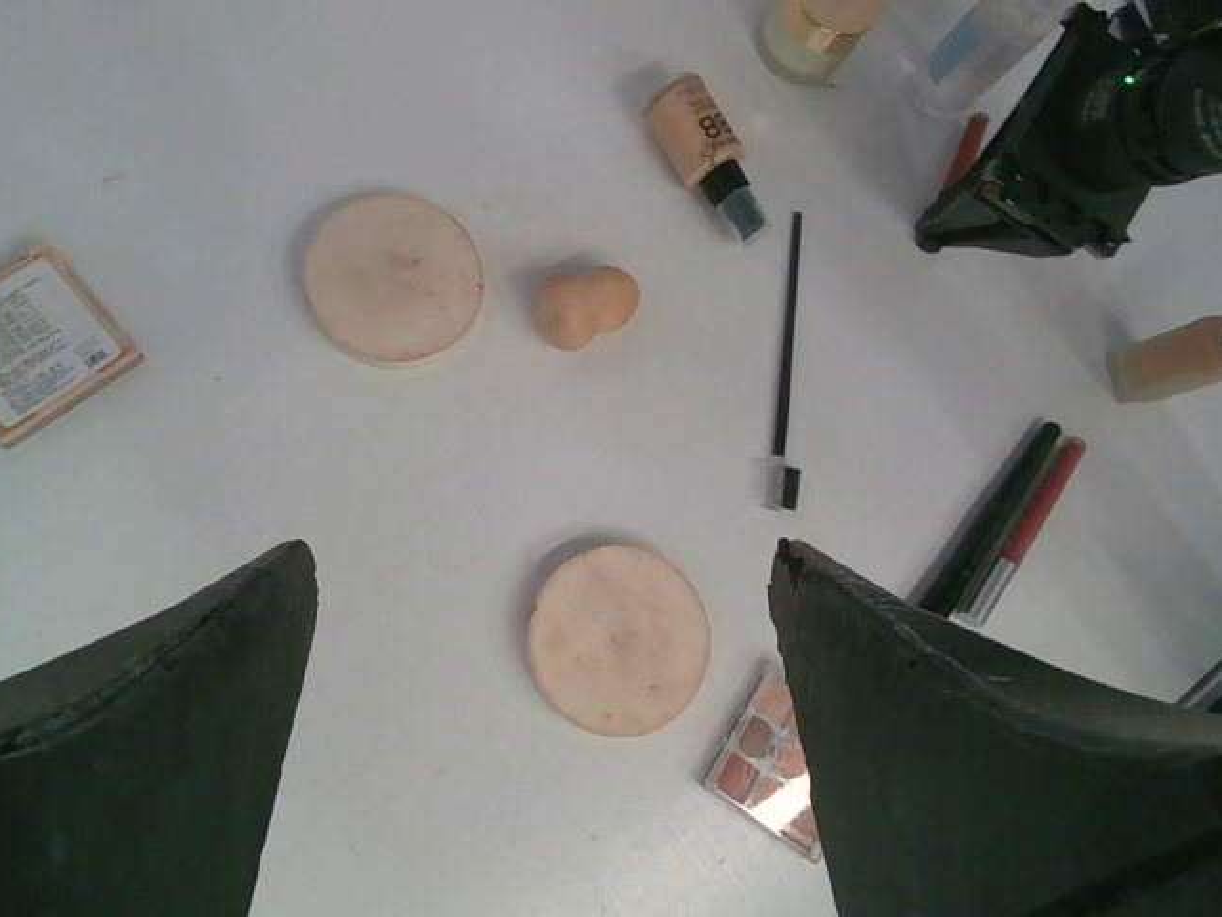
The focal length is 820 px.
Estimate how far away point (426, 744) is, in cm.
37.1
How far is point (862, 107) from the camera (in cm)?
50.2
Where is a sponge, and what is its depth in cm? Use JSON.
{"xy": [587, 306], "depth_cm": 39.7}
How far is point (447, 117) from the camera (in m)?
0.442
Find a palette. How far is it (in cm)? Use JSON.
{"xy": [768, 755], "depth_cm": 39.8}
